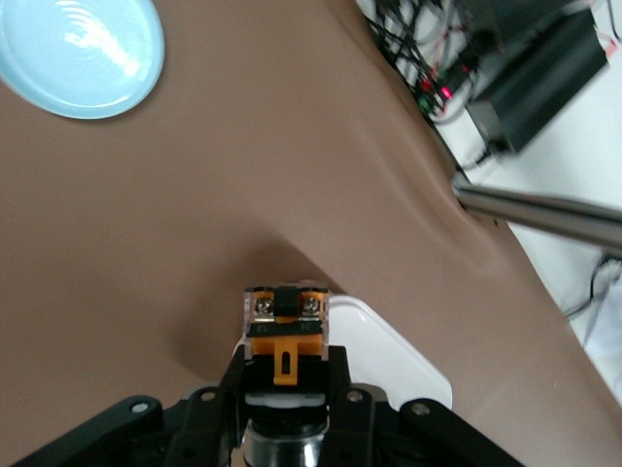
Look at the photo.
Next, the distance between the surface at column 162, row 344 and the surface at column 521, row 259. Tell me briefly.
About 70.7 cm, straight-line.
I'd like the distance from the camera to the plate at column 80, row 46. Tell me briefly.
Its depth is about 44.1 cm.
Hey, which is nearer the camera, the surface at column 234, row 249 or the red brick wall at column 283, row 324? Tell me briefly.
The camera can't see the red brick wall from here.
